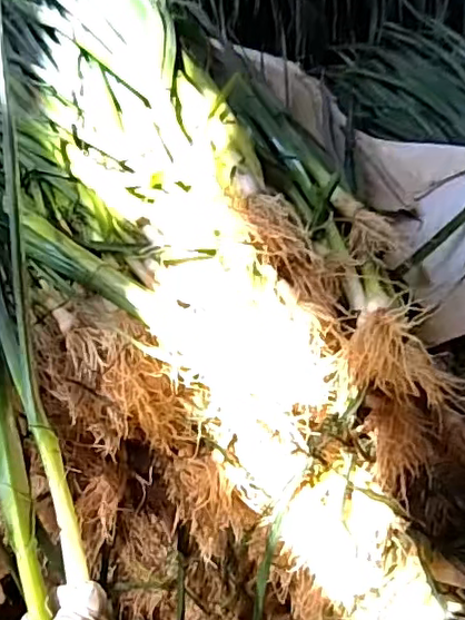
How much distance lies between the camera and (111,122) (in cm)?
65.1

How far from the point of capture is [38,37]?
0.730 m

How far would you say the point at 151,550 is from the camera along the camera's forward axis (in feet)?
2.085

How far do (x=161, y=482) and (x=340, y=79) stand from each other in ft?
2.480

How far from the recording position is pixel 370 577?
77.7 cm

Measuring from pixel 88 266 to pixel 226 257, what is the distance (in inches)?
4.33

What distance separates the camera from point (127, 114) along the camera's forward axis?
2.169 ft

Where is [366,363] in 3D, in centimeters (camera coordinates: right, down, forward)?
(10.8, 5.2, 55.5)

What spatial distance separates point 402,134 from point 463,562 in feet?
1.933

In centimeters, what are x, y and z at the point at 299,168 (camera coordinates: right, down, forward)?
(5.6, -12.3, 66.3)

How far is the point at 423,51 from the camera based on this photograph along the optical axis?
1131 mm

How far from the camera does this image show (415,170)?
929 mm

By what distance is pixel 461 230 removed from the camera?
0.867 m

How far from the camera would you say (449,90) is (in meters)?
1.045

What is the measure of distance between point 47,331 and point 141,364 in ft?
0.276

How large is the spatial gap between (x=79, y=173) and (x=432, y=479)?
486 mm

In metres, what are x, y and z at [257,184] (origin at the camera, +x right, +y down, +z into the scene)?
(0.015, -0.098, 0.586)
